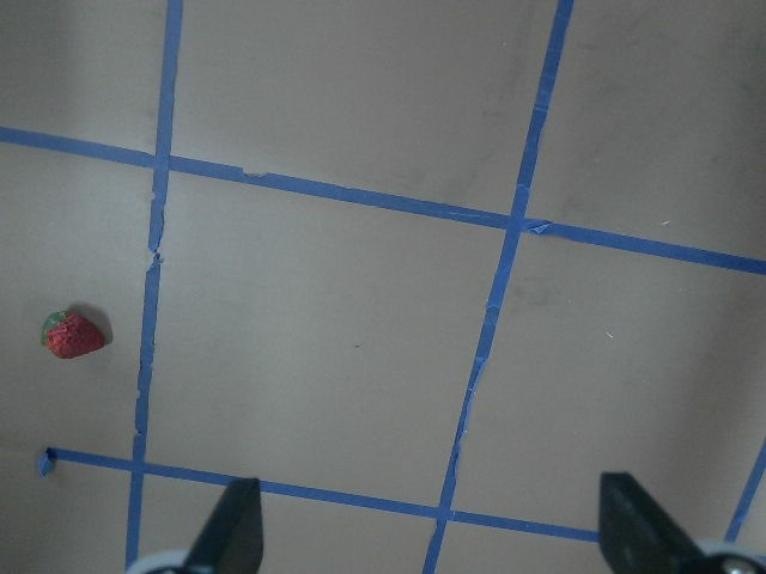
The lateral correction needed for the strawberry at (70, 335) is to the left.
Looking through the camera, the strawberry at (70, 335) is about 37.7 cm away.
